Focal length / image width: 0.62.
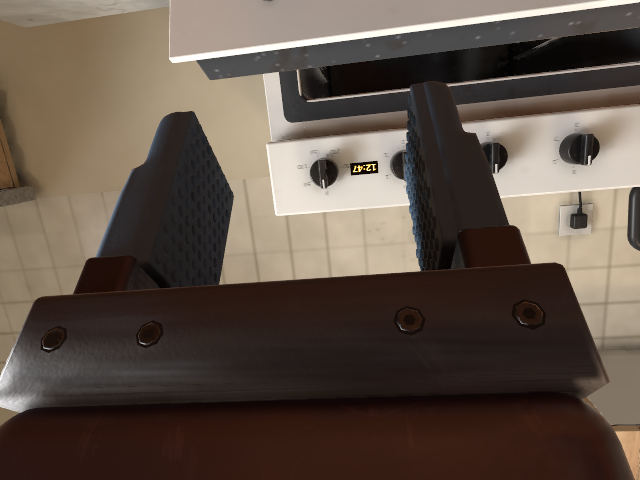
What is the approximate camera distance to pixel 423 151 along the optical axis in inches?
3.74

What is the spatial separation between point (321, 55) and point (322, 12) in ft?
0.094

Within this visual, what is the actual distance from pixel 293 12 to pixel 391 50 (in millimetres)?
71

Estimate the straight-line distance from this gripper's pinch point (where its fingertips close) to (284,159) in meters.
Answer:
0.417

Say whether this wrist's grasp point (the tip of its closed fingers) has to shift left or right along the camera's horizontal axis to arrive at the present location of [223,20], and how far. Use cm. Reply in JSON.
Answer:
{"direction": "left", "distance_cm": 6.0}

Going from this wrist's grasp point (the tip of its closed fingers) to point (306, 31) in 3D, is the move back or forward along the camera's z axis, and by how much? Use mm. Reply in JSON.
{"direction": "forward", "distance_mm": 129}

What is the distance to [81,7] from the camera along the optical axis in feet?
2.800

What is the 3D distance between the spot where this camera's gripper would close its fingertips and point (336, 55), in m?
0.184

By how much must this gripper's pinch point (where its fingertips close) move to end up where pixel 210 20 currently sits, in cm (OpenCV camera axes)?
(-6.9, -11.6, 13.9)

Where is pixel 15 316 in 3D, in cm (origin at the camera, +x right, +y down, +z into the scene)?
(-101.9, 25.6, 135.0)

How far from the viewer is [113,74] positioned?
1113 millimetres

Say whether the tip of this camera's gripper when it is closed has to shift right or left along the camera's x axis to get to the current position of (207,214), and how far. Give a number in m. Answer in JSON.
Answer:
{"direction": "left", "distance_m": 0.030}

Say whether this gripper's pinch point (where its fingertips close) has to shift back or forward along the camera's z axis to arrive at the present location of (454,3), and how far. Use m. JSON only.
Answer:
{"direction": "forward", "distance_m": 0.119}

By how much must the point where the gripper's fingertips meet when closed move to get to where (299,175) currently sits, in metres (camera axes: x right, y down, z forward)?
(-0.024, -0.057, 0.411)

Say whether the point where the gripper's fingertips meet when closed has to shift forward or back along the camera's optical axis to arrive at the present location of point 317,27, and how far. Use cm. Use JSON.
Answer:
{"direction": "forward", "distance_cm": 12.8}

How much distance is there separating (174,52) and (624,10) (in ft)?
0.943

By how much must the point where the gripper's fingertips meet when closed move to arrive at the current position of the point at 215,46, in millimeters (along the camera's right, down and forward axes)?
(-65, -97, 135)

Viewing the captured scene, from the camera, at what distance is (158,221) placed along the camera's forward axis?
3.65 inches

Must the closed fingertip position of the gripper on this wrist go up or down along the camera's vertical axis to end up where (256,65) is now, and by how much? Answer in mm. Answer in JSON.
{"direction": "up", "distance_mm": 95}

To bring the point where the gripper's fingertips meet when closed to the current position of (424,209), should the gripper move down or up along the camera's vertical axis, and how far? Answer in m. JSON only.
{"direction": "down", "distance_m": 0.022}
